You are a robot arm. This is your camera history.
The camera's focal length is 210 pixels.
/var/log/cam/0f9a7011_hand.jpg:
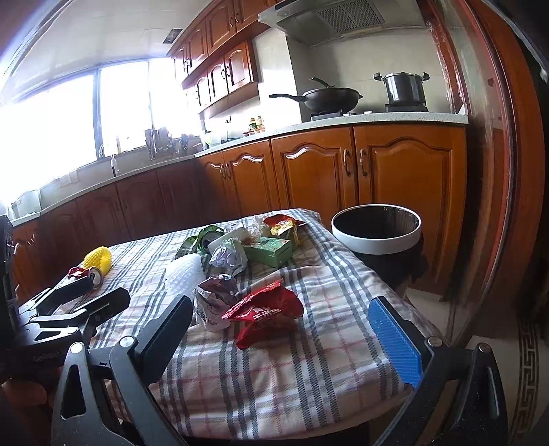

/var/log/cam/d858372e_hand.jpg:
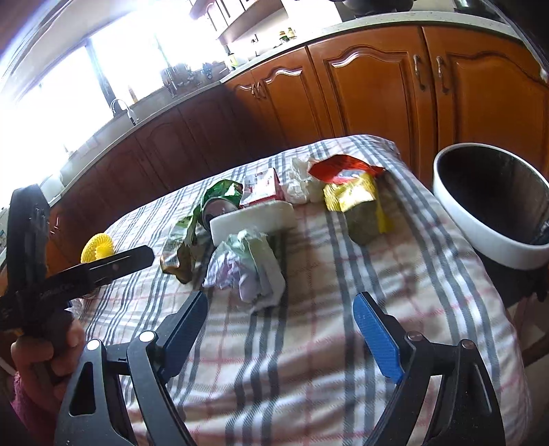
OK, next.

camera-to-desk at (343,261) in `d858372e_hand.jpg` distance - 0.178 m
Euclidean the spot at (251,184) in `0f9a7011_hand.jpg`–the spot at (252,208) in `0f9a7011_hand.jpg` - 0.158 m
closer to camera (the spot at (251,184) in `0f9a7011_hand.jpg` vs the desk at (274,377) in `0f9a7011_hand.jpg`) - The desk at (274,377) in `0f9a7011_hand.jpg`
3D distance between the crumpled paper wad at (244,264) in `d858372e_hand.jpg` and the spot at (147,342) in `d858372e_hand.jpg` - 0.091 m
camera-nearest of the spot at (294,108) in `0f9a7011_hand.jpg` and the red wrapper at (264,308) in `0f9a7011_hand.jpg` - The red wrapper at (264,308) in `0f9a7011_hand.jpg`
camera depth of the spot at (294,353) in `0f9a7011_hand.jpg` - 0.194 m
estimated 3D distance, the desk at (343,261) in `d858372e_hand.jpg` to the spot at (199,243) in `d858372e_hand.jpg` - 0.189 m
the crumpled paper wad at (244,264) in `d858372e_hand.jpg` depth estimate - 0.148 m
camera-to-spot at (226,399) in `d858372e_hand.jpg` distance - 0.117 m
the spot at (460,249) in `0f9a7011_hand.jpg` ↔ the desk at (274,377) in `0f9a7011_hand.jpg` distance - 0.857 m
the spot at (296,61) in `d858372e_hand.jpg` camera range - 0.648 m
